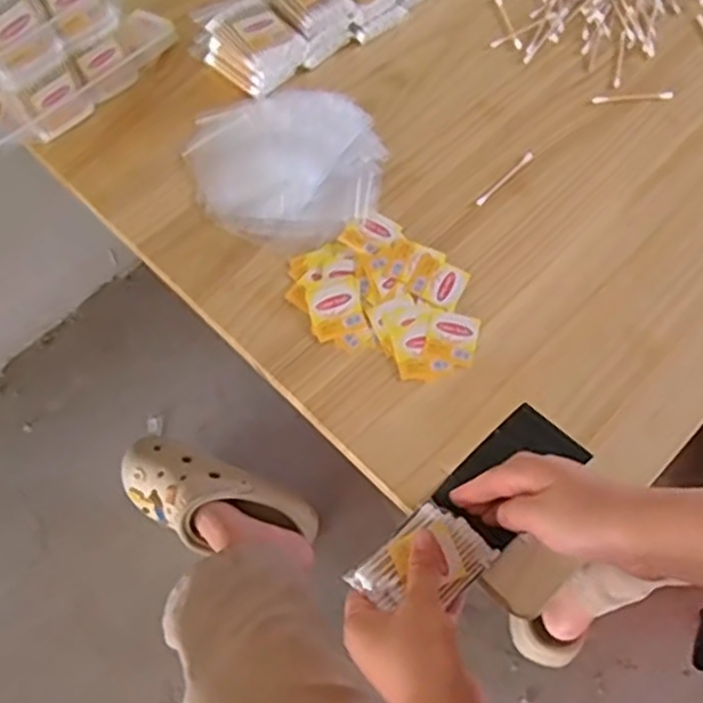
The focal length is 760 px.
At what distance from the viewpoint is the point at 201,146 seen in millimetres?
675

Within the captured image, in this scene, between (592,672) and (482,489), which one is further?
(592,672)

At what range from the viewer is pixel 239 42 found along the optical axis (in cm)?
66.8

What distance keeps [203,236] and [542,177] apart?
11.57 inches

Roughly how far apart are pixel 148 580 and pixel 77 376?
322 mm

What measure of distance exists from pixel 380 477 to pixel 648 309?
250mm

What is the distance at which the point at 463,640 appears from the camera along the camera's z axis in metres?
0.96

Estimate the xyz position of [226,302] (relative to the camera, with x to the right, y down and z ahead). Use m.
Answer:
(-0.101, -0.039, 0.620)

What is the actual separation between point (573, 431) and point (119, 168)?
45.6 centimetres

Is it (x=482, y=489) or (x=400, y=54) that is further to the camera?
(x=400, y=54)

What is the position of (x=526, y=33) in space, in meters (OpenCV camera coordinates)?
(0.168, -0.304, 0.730)

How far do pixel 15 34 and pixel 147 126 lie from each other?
143 mm

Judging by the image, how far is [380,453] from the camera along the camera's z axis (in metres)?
0.56

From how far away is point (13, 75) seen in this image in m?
0.63

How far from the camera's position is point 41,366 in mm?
1145

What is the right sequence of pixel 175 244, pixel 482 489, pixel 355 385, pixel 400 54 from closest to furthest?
1. pixel 482 489
2. pixel 355 385
3. pixel 175 244
4. pixel 400 54

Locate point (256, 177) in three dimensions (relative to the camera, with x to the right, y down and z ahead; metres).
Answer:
(-0.081, -0.149, 0.656)

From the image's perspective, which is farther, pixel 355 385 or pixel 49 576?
pixel 49 576

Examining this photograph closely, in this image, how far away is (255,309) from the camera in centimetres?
61.6

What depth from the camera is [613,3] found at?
729 millimetres

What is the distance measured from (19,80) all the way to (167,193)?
0.14m

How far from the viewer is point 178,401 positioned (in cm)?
114.2

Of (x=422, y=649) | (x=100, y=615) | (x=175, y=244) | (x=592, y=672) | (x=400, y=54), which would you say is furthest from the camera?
(x=100, y=615)
